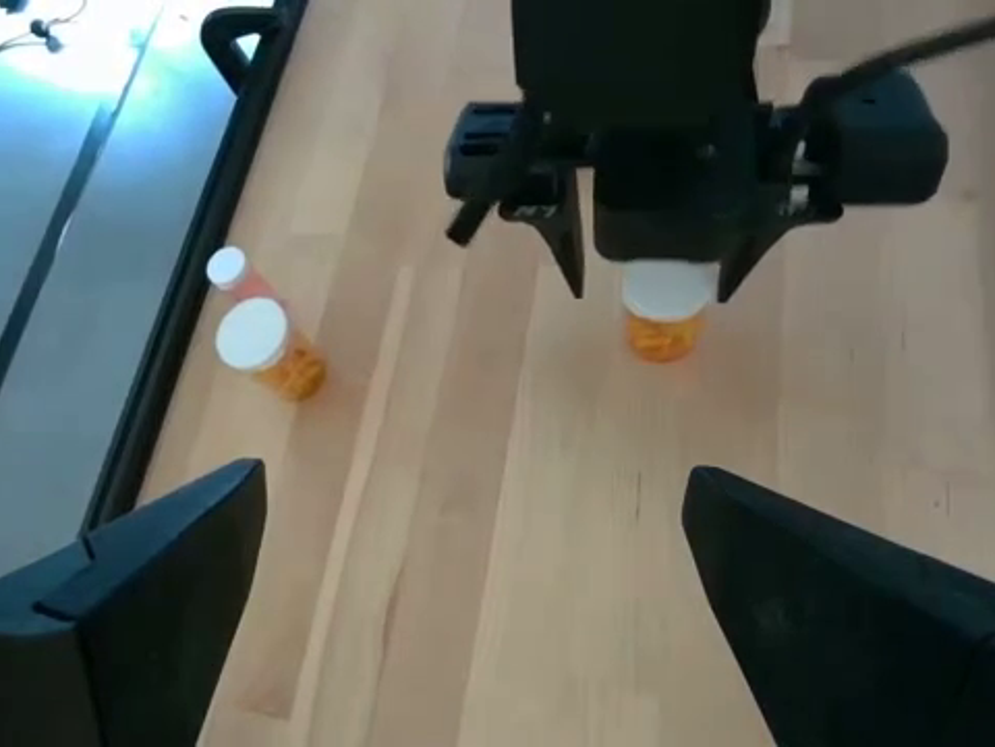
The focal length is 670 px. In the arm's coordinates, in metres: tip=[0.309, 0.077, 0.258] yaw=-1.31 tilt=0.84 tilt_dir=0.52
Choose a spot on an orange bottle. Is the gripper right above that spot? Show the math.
Orange bottle: pixel (662, 312)
Where the gripper would land: (579, 640)
Error right in the image ≈ 0.059 m
Error up in the image ≈ 0.144 m
Image right, in the arm's axes = (cos(yaw), sin(yaw)) = (cos(-1.31), sin(-1.31)) = (0.258, -0.966)
Image up, in the arm's axes = (-sin(yaw), cos(yaw)) = (0.966, 0.258)
Move = error right × image right + error up × image up = 0.059 × (0.258, -0.966) + 0.144 × (0.966, 0.258) = (0.154, -0.020) m
Goal = tip + move = (0.309, 0.077) + (0.154, -0.020) = (0.463, 0.057) m
Distance to move = √(0.154² + (-0.020)²) = 0.155 m
Lined up (within 0.02 m)? 0.155 ≥ 0.02, so no
